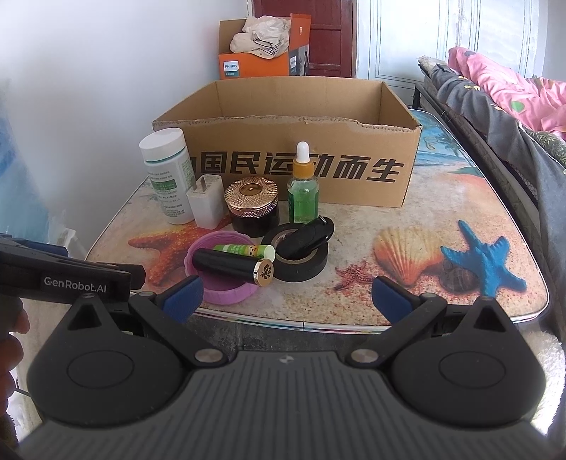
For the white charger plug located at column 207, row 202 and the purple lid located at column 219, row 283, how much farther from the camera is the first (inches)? About 2.0 in.
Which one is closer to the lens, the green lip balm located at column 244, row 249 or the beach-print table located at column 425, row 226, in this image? The green lip balm.
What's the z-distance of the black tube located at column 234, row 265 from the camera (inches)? About 8.3 in.
